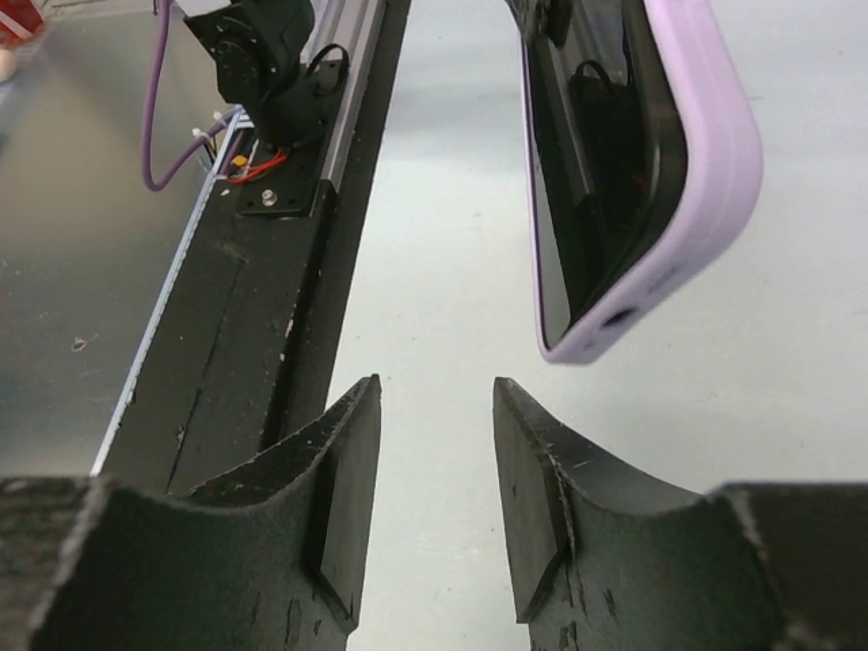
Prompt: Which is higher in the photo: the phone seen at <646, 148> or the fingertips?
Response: the phone seen at <646, 148>

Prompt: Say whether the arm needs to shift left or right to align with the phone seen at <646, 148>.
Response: right

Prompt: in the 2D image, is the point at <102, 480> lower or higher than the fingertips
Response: lower

